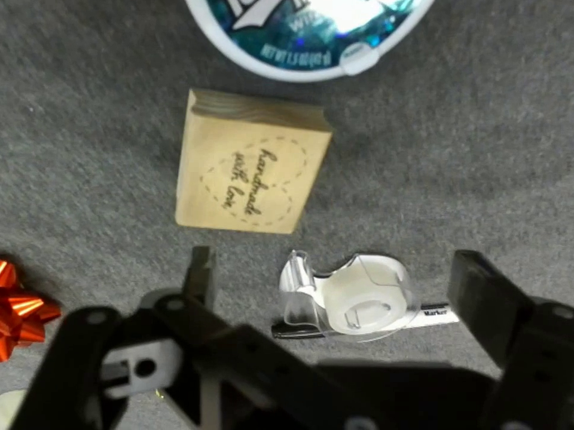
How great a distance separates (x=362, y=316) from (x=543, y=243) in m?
0.113

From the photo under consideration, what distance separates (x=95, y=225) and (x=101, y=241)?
1.1 centimetres

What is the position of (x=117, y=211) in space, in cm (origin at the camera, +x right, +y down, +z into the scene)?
(-7.9, -0.2, 19.9)

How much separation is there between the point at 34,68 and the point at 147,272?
0.390 feet

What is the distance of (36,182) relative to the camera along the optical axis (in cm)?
18.0

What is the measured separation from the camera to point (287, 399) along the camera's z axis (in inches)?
3.02

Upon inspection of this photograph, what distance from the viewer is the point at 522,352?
0.315 feet

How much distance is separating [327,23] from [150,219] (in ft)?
0.394

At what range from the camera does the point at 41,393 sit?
80 millimetres

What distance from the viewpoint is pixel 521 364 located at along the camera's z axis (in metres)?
0.093

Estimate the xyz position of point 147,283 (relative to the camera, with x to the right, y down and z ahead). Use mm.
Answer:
(-77, 38, 239)

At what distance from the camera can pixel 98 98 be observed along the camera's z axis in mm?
158

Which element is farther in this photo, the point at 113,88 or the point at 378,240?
the point at 378,240

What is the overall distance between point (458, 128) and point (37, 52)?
167mm

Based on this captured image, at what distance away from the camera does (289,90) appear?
16.9cm

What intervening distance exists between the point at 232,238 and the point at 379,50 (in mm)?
117

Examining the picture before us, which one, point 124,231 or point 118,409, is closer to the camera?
point 118,409

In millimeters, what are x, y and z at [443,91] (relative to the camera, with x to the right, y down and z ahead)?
(62, -49, 180)

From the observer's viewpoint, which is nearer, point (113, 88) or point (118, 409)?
point (118, 409)

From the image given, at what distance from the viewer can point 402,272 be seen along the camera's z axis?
0.256 meters

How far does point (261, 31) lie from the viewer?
13.5 centimetres

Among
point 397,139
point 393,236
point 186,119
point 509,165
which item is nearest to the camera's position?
point 186,119

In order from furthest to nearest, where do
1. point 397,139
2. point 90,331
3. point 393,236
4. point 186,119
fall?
point 393,236 > point 397,139 > point 186,119 > point 90,331
